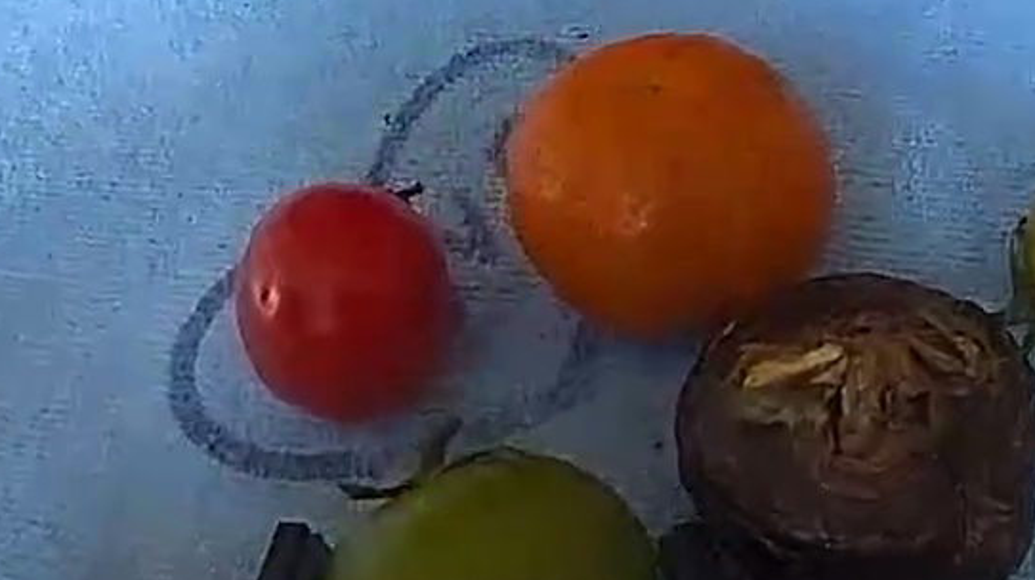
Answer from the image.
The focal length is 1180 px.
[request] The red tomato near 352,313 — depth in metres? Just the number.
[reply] 0.135
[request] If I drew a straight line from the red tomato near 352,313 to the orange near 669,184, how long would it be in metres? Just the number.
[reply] 0.039
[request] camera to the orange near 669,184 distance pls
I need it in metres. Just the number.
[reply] 0.130
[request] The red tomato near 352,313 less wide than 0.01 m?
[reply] No
